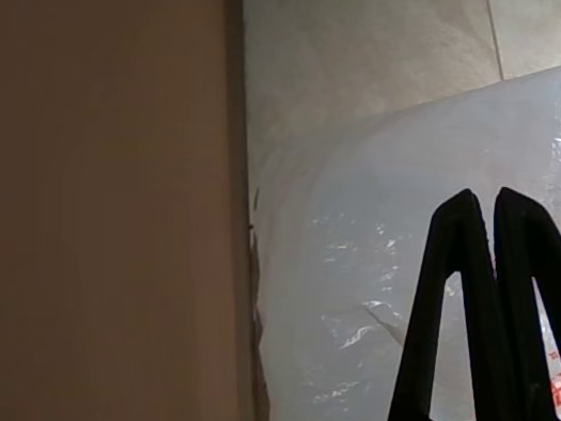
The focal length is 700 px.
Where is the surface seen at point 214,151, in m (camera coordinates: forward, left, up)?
(0.669, 0.058, 0.053)

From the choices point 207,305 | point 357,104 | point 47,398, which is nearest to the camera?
point 47,398

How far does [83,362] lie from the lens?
13.51 inches

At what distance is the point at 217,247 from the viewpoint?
2.039 ft

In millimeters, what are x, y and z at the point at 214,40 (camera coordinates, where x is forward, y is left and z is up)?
(750, 64, 172)

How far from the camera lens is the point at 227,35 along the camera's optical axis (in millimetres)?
819

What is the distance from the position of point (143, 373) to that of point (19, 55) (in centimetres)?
17.9

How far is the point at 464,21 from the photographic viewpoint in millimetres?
857

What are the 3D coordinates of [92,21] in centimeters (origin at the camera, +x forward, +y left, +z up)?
(42.4, 10.1, 10.4)

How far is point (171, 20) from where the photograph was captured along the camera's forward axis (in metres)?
0.587

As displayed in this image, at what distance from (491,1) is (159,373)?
654 millimetres

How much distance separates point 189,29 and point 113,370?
365mm

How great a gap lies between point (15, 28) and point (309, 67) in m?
0.553

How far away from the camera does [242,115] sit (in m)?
0.824

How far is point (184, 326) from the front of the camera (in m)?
0.497

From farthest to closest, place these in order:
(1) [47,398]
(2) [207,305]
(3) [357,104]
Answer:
1. (3) [357,104]
2. (2) [207,305]
3. (1) [47,398]

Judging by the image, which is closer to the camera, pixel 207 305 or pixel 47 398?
pixel 47 398

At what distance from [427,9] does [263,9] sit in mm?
204

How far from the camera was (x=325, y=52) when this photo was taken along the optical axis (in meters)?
0.867

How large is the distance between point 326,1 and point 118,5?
476 millimetres

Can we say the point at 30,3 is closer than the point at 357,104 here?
Yes

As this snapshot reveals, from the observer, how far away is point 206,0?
29.20 inches
